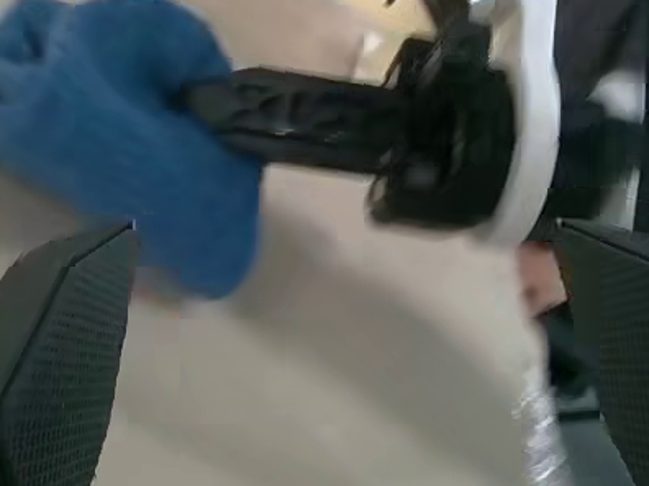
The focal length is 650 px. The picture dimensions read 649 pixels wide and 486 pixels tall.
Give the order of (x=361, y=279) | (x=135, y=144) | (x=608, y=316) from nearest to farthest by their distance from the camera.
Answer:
(x=608, y=316) < (x=135, y=144) < (x=361, y=279)

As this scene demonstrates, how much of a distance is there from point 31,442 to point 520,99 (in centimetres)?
14.9

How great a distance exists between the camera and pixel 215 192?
0.178 m

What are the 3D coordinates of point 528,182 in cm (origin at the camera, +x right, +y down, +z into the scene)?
(5.5, -1.6, 17.6)

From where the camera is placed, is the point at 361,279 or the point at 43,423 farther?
the point at 361,279

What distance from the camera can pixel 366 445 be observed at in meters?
0.193

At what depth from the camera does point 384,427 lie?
20.4cm

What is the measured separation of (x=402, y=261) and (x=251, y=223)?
115 mm

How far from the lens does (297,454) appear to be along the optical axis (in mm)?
174

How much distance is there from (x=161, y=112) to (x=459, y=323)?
163mm

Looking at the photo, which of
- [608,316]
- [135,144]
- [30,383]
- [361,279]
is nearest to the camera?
[30,383]

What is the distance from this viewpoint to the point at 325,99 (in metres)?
0.185

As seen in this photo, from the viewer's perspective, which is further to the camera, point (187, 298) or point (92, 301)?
point (187, 298)

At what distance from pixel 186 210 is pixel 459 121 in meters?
0.078

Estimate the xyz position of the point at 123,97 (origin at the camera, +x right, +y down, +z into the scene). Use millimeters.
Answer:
(-53, -39, 166)

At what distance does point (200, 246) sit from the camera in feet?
0.583

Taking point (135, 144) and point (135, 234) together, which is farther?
point (135, 144)

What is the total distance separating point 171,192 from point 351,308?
9.3cm

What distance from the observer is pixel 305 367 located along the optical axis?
0.200 meters

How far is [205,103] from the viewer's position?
18.2 centimetres

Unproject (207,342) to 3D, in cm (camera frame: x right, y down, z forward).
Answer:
(-3.2, 2.8, 18.0)

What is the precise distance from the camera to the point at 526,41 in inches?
6.88

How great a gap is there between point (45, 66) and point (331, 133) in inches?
3.11
